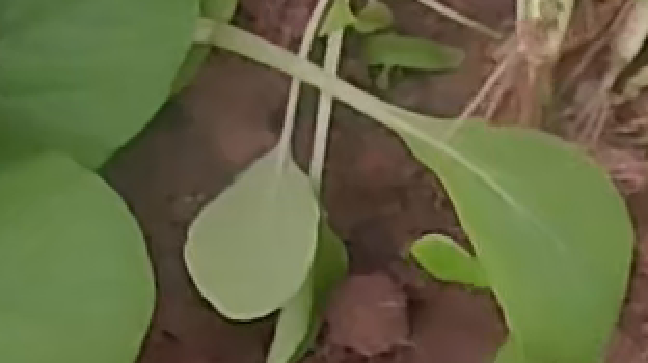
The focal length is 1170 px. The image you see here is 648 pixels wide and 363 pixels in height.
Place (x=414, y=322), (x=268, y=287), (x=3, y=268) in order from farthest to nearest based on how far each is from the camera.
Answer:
(x=414, y=322)
(x=268, y=287)
(x=3, y=268)

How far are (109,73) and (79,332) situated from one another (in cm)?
9.0

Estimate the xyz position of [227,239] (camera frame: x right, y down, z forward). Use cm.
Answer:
(-3.1, 1.9, 37.7)

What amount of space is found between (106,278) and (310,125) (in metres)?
0.087

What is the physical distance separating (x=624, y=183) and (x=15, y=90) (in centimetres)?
20.0

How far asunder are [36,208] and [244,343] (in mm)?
105

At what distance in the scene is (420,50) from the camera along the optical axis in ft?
1.388

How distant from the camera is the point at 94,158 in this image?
1.247 feet

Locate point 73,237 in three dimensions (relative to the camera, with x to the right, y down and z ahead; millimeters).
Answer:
(-74, 17, 349)

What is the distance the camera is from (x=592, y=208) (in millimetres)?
383

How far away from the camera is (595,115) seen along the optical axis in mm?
404

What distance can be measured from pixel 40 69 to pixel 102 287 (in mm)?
76

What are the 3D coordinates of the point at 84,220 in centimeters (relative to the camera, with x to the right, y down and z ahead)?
(-7.1, 1.2, 35.2)

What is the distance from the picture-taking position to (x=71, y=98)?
1.241ft

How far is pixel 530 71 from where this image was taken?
37.1 cm

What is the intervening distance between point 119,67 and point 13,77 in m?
0.034

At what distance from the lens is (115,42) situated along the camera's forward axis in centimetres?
38.1

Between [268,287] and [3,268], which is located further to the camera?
[268,287]

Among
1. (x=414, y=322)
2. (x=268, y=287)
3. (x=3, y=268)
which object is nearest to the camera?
(x=3, y=268)

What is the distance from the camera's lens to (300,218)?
0.384m

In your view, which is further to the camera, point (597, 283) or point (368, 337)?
point (368, 337)

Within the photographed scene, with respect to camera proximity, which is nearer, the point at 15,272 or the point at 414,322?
the point at 15,272

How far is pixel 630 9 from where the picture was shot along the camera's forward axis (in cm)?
39.2
